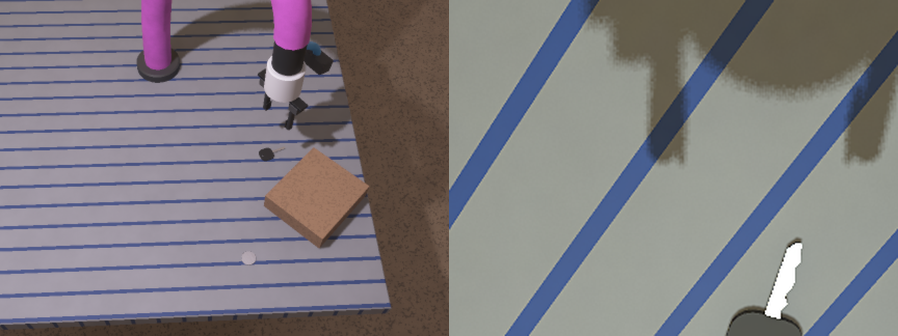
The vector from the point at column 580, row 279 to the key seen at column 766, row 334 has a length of 7 centimetres.
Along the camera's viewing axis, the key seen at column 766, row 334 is 19 centimetres out.
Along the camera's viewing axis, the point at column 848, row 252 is 18 centimetres out.
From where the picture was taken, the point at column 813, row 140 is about 18 centimetres away.
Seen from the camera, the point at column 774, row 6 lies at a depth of 17 centimetres.
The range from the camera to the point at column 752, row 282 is 19 centimetres.
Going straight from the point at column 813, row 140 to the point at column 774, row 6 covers 4 centimetres.
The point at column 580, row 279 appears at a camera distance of 19 centimetres.
